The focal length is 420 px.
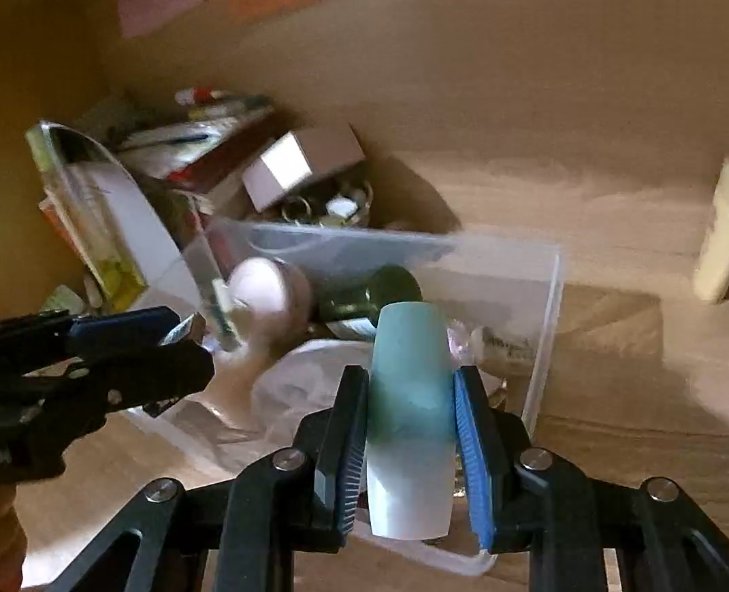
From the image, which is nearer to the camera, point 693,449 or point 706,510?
point 706,510

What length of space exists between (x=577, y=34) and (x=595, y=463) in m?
0.252

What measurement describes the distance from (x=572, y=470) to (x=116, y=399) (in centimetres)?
12.7

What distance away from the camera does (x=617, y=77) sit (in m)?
0.203

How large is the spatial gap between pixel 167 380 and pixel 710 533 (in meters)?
0.153

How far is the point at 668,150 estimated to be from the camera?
21.5 cm

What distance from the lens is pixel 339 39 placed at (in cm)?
27.5

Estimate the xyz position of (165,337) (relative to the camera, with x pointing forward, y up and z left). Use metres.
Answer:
(0.180, -0.020, 0.093)

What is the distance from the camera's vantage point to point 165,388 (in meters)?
0.130

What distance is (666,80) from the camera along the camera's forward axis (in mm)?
186

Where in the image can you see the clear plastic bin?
[540,341]

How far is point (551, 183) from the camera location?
11.03 inches

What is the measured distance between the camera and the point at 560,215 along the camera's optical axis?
29.3 cm

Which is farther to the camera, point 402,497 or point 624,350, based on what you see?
point 624,350

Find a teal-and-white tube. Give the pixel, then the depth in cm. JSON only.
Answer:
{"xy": [409, 416], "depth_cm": 10.9}

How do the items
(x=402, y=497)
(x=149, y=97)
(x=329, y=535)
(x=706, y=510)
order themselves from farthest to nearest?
(x=149, y=97) → (x=706, y=510) → (x=402, y=497) → (x=329, y=535)

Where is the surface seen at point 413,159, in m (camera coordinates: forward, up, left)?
(0.323, 0.109, -0.038)

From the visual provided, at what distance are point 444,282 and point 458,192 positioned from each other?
0.362 feet

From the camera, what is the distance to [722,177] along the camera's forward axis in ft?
0.583
